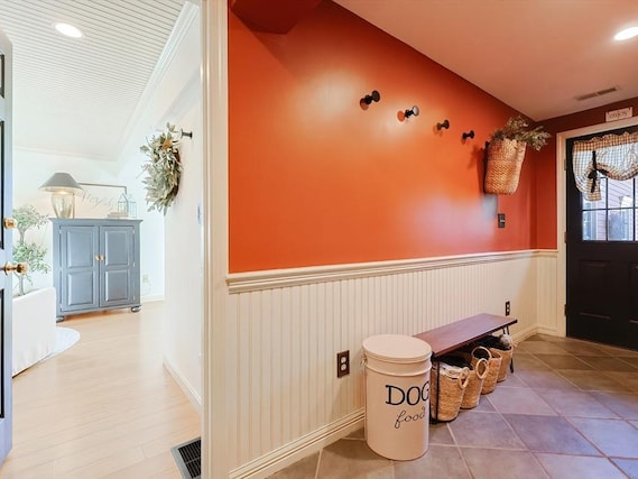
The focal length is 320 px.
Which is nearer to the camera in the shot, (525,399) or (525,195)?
(525,399)

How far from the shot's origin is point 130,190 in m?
5.34

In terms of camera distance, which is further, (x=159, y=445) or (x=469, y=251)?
(x=469, y=251)

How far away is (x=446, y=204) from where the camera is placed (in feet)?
7.90

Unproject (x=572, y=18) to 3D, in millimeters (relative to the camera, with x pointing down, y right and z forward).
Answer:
(-1270, 1458, 1796)

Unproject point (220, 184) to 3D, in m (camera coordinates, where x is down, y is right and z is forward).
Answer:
(-0.23, -0.41, 1.34)

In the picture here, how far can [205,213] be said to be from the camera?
1334mm

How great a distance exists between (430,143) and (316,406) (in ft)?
6.12

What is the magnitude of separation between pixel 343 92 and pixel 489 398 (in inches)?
85.1

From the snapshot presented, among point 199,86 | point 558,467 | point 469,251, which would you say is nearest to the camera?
point 558,467

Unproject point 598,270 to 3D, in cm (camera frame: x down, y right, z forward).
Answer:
(31, 278, 310)

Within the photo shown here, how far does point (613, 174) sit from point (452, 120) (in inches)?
72.5

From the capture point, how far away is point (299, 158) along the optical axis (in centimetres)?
159

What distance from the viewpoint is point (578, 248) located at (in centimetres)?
323

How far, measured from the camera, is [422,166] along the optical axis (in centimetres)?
221

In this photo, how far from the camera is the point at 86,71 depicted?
2.59 meters

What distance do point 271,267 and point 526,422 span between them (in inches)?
68.9

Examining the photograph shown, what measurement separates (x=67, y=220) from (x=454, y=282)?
4.72 meters

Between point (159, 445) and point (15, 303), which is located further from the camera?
point (15, 303)

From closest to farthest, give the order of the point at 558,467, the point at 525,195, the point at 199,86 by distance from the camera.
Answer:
the point at 558,467, the point at 199,86, the point at 525,195

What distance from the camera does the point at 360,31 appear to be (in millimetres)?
1835

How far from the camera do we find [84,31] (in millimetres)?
2092

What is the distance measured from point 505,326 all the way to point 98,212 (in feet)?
18.8
